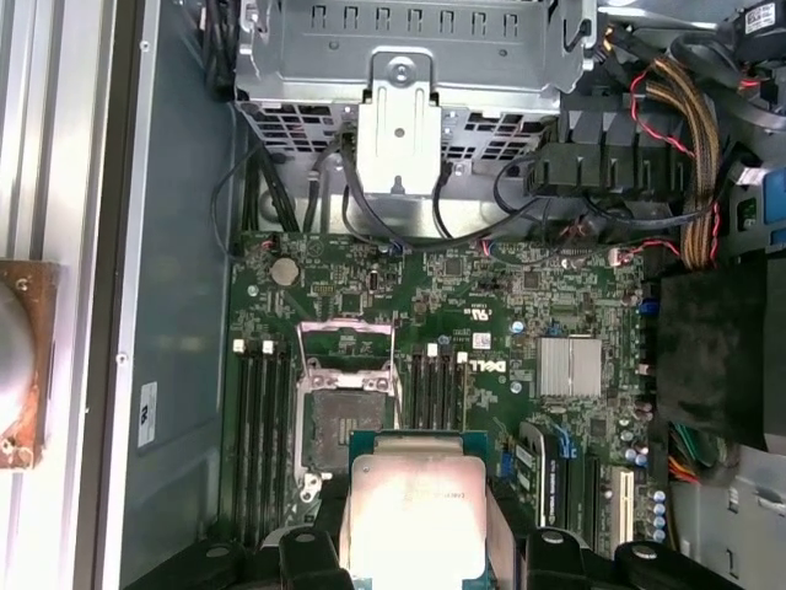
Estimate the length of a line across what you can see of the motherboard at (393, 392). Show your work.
Physical span ≈ 30.3 cm
Endpoints: (226, 388), (641, 399)
Apparent span = √((641 − 226)² + (399 − 388)²) = 415 px
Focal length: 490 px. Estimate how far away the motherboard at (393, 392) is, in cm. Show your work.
Depth = focal length × physical span ÷ apparent span = 490 × 30.3 ÷ 415 = 35.8 cm
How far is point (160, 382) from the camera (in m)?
0.254
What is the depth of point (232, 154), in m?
0.355
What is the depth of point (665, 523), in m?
0.349
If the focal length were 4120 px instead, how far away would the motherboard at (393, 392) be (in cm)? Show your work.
Depth = focal length × physical span ÷ apparent span = 4120 × 30.3 ÷ 415 = 300.8 cm
